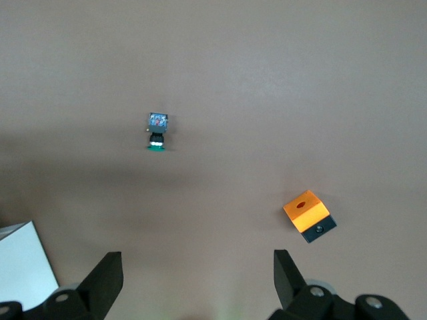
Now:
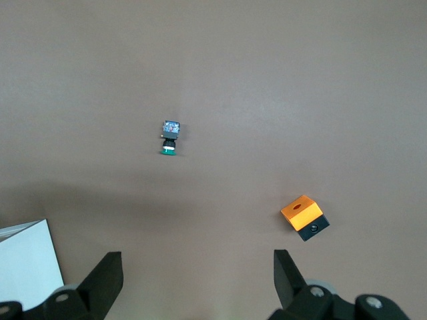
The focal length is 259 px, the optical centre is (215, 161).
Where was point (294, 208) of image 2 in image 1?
[298, 206]
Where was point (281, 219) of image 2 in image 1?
[284, 217]
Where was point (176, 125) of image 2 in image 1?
[163, 117]
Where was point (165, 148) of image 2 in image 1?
[152, 144]
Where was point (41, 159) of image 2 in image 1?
[19, 157]
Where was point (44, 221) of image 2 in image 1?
[30, 222]
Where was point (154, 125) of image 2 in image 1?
[138, 116]
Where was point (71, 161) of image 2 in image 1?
[52, 159]
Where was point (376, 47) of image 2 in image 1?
[403, 13]
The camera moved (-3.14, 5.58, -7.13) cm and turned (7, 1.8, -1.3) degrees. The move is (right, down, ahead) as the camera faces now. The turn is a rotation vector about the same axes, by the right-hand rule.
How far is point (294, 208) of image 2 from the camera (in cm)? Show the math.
Match in image 1: (298, 206)
Lens distortion: small
Corrected for the turn = (298, 206) rotated by (-7, -1.8, 1.3) degrees = (290, 241)
Shift in y = 241 - 208 = 33 px
Pixels from centre = 241 - 161 = 80 px
Depth = (focal length * move down - pixels from centre * move ahead) / shift = (259 * 5.58 - 80 * (-7.13)) / 33 = (1445.22 - (-570.4)) / 33 = 2015.62 / 33 = 61.1 cm
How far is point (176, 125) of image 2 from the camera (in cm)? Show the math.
Match in image 1: (163, 117)
Lens distortion: small
Corrected for the turn = (163, 117) rotated by (-7, -1.8, 1.3) degrees = (156, 148)
Shift in y = 148 - 125 = 23 px
Pixels from centre = 148 - 161 = -13 px
Depth = (focal length * move down - pixels from centre * move ahead) / shift = (259 * 5.58 - (-13) * (-7.13)) / 23 = (1445.22 - 92.69) / 23 = 1352.53 / 23 = 58.8 cm
